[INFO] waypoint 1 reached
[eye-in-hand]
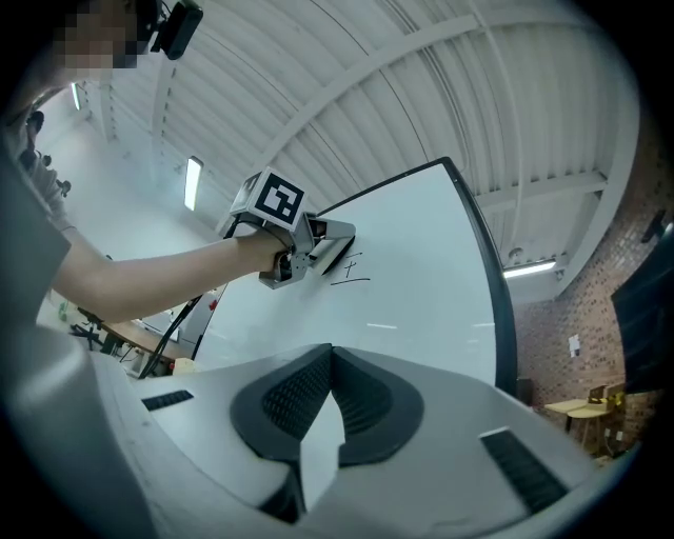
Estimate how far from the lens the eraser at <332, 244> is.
approx. 0.30 metres
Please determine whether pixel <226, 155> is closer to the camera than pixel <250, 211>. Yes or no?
no
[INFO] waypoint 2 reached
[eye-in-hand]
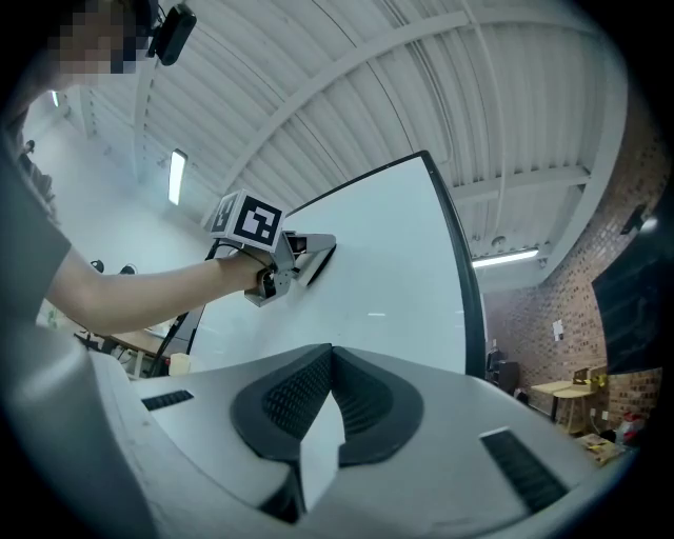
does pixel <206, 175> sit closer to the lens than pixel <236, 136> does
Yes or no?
no
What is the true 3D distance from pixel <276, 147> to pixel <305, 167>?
approx. 0.37 metres
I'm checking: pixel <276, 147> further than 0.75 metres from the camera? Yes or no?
yes
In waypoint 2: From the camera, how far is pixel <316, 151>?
approx. 1.32 metres
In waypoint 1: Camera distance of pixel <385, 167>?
approx. 1.31 metres
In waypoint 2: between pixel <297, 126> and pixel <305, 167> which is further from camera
pixel <305, 167>
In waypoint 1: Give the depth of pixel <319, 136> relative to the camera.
approx. 1.17 metres
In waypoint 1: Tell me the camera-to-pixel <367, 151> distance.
approx. 1.21 metres
